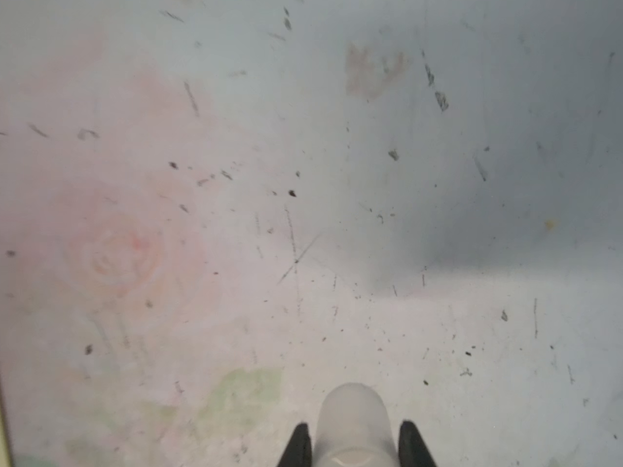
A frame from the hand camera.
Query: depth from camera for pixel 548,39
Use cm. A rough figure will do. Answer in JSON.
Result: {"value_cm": 14}
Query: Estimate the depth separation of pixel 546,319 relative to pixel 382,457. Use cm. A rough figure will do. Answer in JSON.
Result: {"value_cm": 7}
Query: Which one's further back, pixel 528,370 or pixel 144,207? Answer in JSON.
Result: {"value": "pixel 144,207"}
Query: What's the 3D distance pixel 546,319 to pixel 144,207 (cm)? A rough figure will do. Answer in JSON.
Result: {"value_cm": 20}
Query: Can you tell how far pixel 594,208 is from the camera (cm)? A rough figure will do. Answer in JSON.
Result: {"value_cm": 14}
